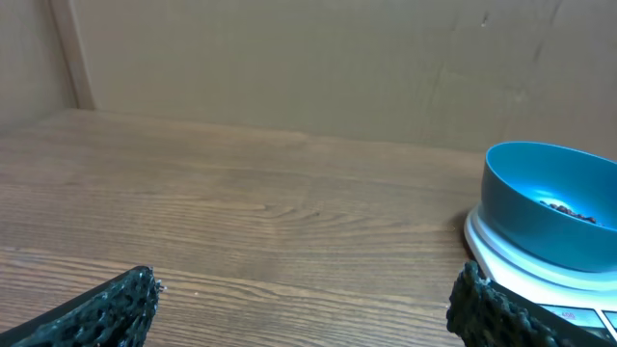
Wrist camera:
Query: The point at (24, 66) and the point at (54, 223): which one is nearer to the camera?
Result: The point at (54, 223).
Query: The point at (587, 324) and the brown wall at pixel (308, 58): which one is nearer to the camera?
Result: The point at (587, 324).
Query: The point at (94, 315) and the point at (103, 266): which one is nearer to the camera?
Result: The point at (94, 315).
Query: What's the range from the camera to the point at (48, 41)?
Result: 58 centimeters.
